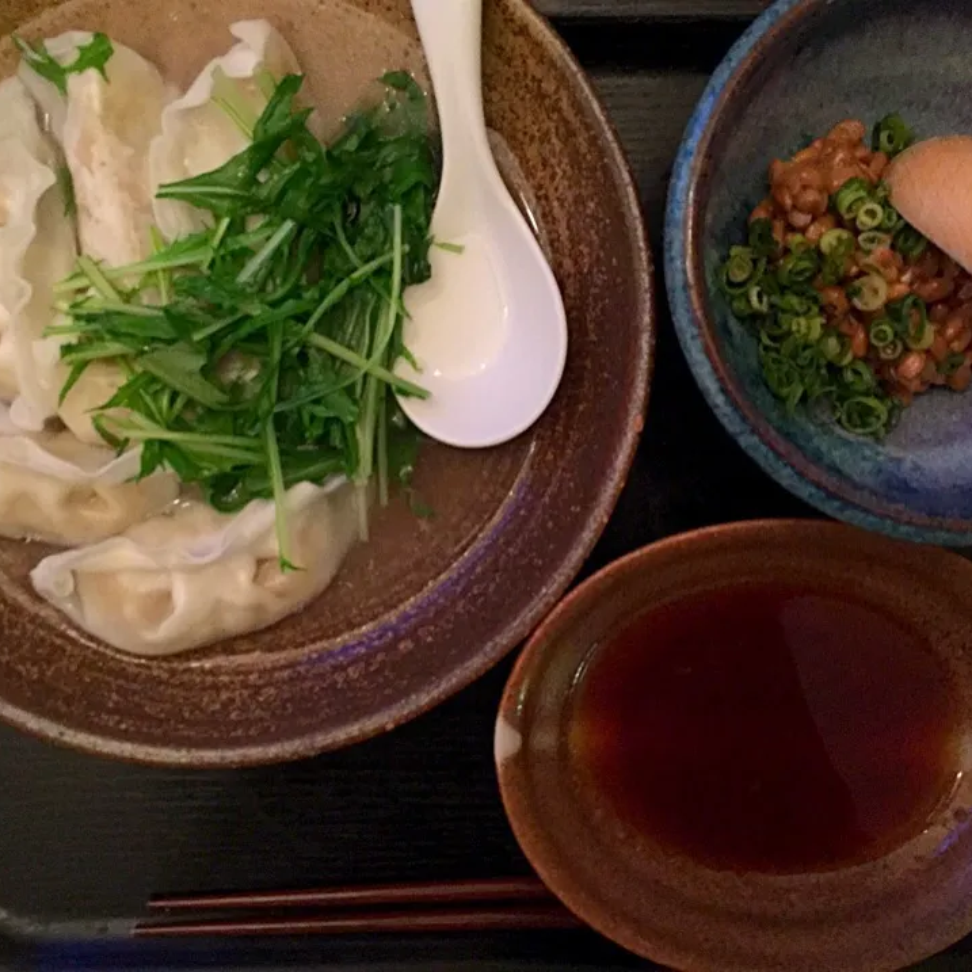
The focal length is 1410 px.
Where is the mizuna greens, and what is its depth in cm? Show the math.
Position in the image: (273, 308)
Opposite edges: (179, 475), (399, 76)
Size in pixels = √((399 − 179)² + (475 − 76)²) = 456 px
Physical size ≈ 11.9 cm
Distance from the camera = focal length × physical size ÷ size in pixels = 1410 × 11.9 ÷ 456 = 36.8 cm
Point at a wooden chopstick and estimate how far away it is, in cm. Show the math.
Position in the image: (373, 921)
Opposite edges: (133, 929), (572, 917)
Size in pixels = √((572 − 133)² + (929 − 917)²) = 439 px
Physical size ≈ 11.9 cm
Distance from the camera = focal length × physical size ÷ size in pixels = 1410 × 11.9 ÷ 439 = 38.2 cm
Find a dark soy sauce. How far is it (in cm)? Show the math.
Position in the image: (769, 730)
Opposite edges: (574, 713), (953, 743)
Size in pixels = √((953 − 574)² + (743 − 713)²) = 380 px
Physical size ≈ 10.7 cm
Distance from the camera = focal length × physical size ÷ size in pixels = 1410 × 10.7 ÷ 380 = 39.7 cm
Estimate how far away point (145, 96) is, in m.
0.381
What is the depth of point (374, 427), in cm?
37.4
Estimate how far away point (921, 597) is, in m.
0.384
